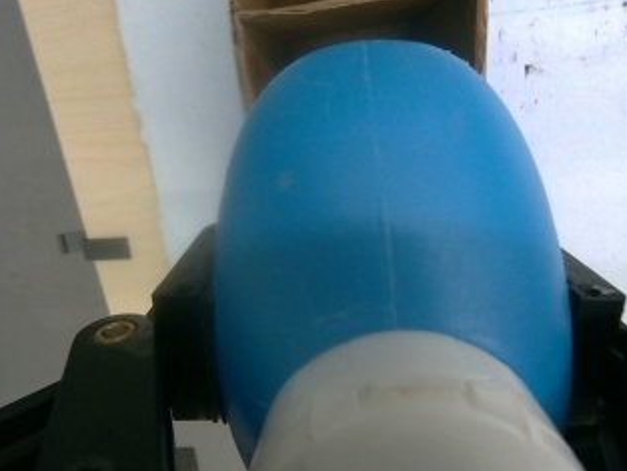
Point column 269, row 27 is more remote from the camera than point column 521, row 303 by 115mm.
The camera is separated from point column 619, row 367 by 72mm.
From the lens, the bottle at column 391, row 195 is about 70mm away.
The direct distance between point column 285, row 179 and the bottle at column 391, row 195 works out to 18mm.
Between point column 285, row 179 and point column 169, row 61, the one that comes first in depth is point column 285, row 179.
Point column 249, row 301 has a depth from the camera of 72mm.
